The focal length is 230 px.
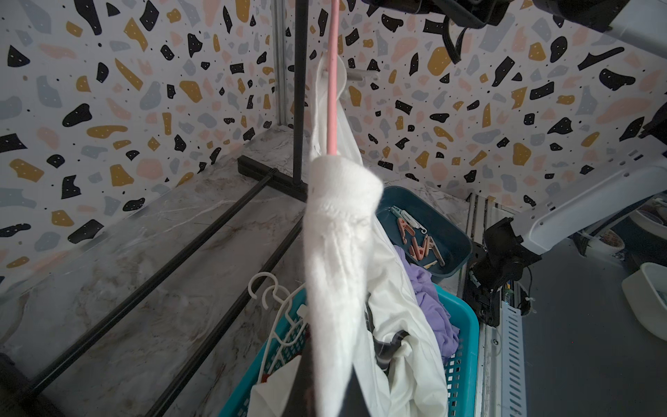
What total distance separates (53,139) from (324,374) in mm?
590

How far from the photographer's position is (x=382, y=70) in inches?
26.76

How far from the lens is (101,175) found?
1.556 ft

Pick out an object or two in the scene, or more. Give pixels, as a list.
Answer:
- white fabric [339, 230]

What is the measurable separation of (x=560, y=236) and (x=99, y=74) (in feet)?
2.744

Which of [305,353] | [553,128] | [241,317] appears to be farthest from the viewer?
[553,128]

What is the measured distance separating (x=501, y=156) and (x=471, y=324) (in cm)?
51.2

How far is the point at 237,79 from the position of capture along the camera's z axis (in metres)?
0.694

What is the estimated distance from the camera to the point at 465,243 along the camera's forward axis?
54.5 centimetres

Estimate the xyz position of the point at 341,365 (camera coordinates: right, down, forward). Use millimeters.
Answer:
(3, 36, 60)

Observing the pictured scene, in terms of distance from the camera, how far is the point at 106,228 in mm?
513

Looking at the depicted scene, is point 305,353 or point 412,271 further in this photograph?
point 412,271

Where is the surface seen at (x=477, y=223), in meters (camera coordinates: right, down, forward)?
(0.423, 0.017, 0.669)

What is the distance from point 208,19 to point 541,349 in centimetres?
98.8

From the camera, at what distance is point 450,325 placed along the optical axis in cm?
37.4

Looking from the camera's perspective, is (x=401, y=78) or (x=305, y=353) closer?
(x=305, y=353)

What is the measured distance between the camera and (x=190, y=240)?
515 mm

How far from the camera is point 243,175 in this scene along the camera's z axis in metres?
0.677
